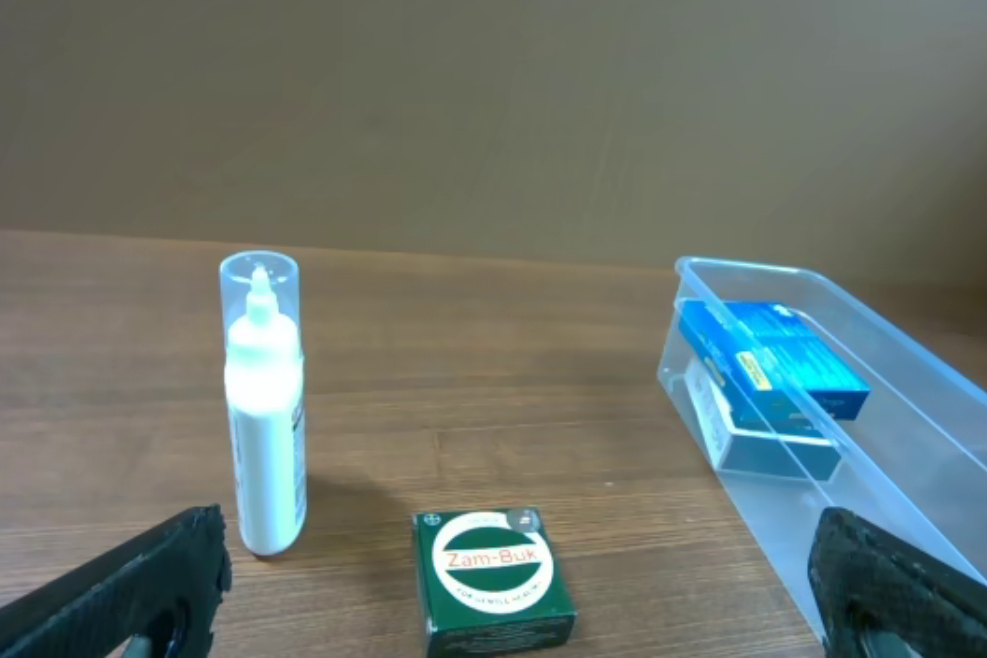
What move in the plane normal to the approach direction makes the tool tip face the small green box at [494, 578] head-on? left: 0.013 meters, down: 0.149 meters
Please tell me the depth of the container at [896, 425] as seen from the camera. roughly 0.399 meters
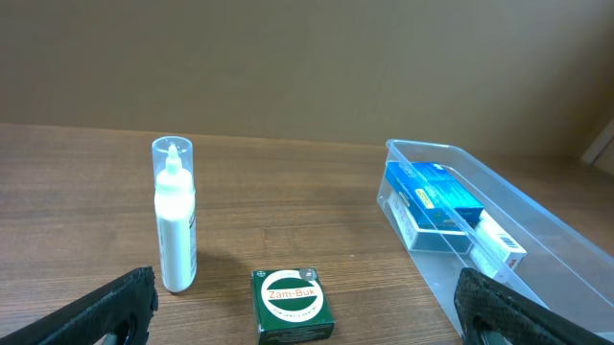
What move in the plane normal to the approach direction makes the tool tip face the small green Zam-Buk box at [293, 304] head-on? left: 0.013 meters, down: 0.149 meters
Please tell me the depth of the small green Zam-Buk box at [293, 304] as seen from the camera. roughly 0.270 meters
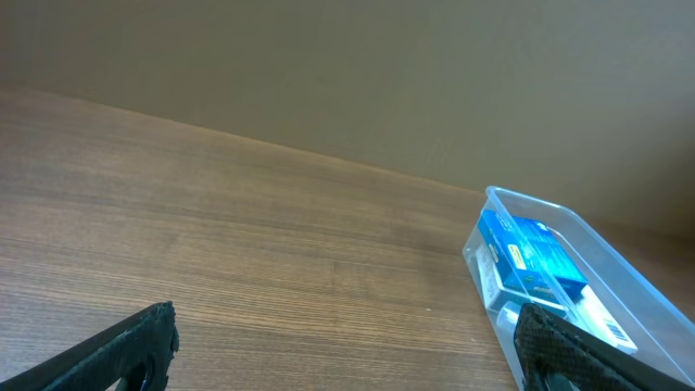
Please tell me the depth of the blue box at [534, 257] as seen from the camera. roughly 0.365 meters
